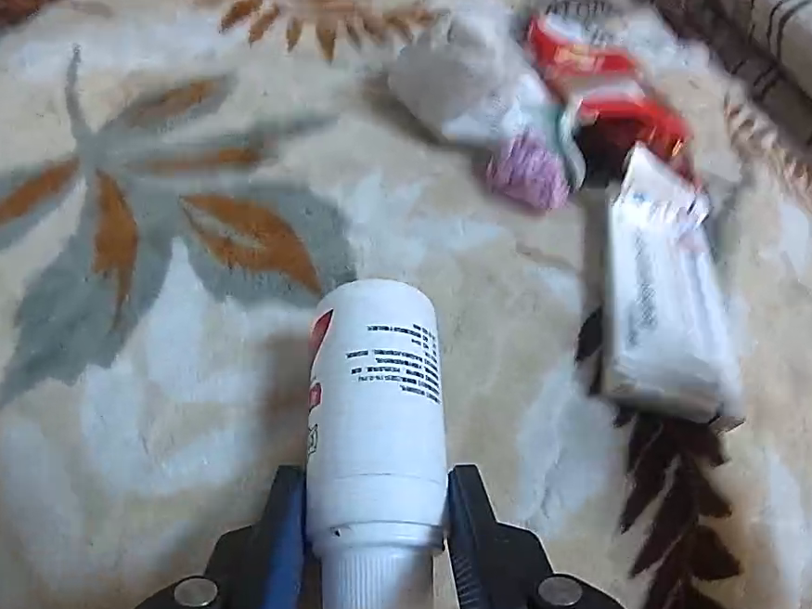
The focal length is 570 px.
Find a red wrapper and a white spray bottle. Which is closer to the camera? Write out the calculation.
Red wrapper: at (597, 76), depth: about 24.1 cm
White spray bottle: at (377, 385), depth: about 11.5 cm
Depths: 11.5 < 24.1
Answer: white spray bottle
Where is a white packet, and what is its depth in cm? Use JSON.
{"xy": [660, 312], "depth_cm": 18.4}
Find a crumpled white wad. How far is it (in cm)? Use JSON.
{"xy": [457, 89], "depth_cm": 21.1}
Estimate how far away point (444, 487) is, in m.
0.11
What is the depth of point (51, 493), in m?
0.11
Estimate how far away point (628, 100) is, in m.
0.23
